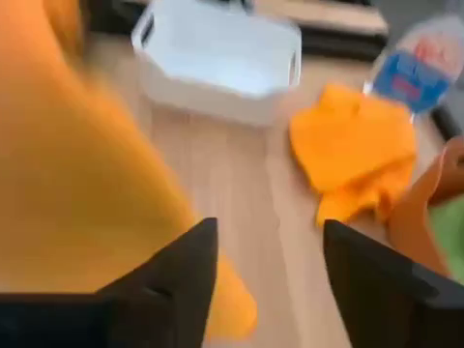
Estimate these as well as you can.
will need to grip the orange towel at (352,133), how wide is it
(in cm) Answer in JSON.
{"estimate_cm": 15.5}
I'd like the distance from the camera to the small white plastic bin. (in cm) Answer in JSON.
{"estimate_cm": 45.3}
